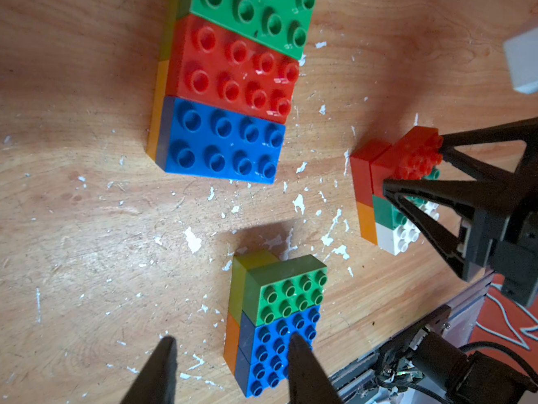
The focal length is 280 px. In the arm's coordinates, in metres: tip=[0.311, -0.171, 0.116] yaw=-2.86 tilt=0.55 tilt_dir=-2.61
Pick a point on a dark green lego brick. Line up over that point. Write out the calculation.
Dark green lego brick: pixel (283, 286)
Going straight down, the gripper lands at: (152, 233)
Error right in the image ≈ 0.076 m
Error up in the image ≈ -0.042 m
Image right, in the arm's axes = (cos(yaw), sin(yaw)) = (cos(-2.86), sin(-2.86)) = (-0.961, -0.278)
Image up, in the arm's axes = (-sin(yaw), cos(yaw)) = (0.278, -0.961)
Move = error right × image right + error up × image up = 0.076 × (-0.961, -0.278) + (-0.042) × (0.278, -0.961) = (-0.085, 0.019) m
Goal = tip + move = (0.311, -0.171) + (-0.085, 0.019) = (0.226, -0.152) m
Distance to move = √((-0.085)² + 0.019²) = 0.087 m
Already lined up (within 0.02 m)? 0.087 ≥ 0.02, so no
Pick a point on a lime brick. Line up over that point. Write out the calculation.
Lime brick: pixel (245, 262)
Going straight down, the gripper lands at: (152, 233)
Error right in the image ≈ 0.065 m
Error up in the image ≈ -0.035 m
Image right, in the arm's axes = (cos(yaw), sin(yaw)) = (cos(-2.86), sin(-2.86)) = (-0.961, -0.278)
Image up, in the arm's axes = (-sin(yaw), cos(yaw)) = (0.278, -0.961)
Move = error right × image right + error up × image up = 0.065 × (-0.961, -0.278) + (-0.035) × (0.278, -0.961) = (-0.072, 0.016) m
Goal = tip + move = (0.311, -0.171) + (-0.072, 0.016) = (0.239, -0.155) m
Distance to move = √((-0.072)² + 0.016²) = 0.074 m
Already lined up (within 0.02 m)? 0.074 ≥ 0.02, so no
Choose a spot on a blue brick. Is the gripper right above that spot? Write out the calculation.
Blue brick: pixel (215, 143)
Going straight down, the gripper lands at: (152, 233)
Error right in the image ≈ 0.025 m
Error up in the image ≈ 0.056 m
Image right, in the arm's axes = (cos(yaw), sin(yaw)) = (cos(-2.86), sin(-2.86)) = (-0.961, -0.278)
Image up, in the arm's axes = (-sin(yaw), cos(yaw)) = (0.278, -0.961)
Move = error right × image right + error up × image up = 0.025 × (-0.961, -0.278) + 0.056 × (0.278, -0.961) = (-0.008, -0.061) m
Goal = tip + move = (0.311, -0.171) + (-0.008, -0.061) = (0.303, -0.232) m
Distance to move = √((-0.008)² + (-0.061)²) = 0.062 m
Lined up (within 0.02 m)? 0.062 ≥ 0.02, so no
